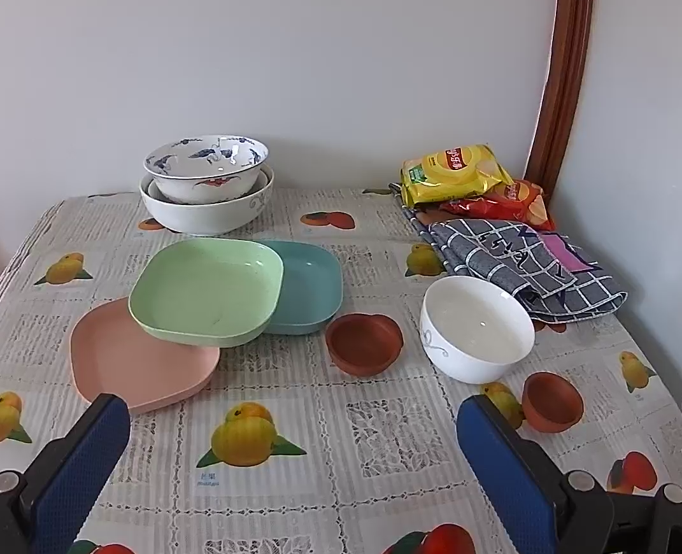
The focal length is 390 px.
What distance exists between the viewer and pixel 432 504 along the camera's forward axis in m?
0.268

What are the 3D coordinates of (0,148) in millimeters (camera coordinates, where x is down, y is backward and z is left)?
(-244, -482, 606)

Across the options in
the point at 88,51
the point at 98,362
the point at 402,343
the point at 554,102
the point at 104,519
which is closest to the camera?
the point at 104,519

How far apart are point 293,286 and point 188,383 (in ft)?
0.565

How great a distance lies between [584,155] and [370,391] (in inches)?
26.20

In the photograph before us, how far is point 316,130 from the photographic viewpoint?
2.112 feet

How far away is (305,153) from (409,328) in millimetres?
383

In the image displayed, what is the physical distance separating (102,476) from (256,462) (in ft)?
0.736

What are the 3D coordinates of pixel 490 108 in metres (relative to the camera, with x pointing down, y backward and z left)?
(-0.332, -0.691, -0.304)

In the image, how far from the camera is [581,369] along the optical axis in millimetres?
403

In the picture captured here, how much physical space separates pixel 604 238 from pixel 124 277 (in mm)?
814

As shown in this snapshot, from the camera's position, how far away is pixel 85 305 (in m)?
0.379

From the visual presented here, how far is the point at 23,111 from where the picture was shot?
46.7cm

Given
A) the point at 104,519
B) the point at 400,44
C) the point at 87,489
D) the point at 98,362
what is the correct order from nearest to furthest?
the point at 87,489
the point at 104,519
the point at 98,362
the point at 400,44

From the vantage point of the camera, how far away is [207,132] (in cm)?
59.5

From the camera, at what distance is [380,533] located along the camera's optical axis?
0.804 ft

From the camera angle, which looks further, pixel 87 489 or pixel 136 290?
pixel 136 290

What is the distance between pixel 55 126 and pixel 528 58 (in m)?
0.896

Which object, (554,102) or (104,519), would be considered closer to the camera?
(104,519)

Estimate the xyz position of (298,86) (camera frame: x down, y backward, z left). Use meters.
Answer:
(-0.314, -0.592, 0.063)

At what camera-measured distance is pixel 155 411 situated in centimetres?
30.0

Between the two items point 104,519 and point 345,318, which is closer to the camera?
point 104,519

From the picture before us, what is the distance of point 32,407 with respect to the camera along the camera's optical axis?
26.6 centimetres
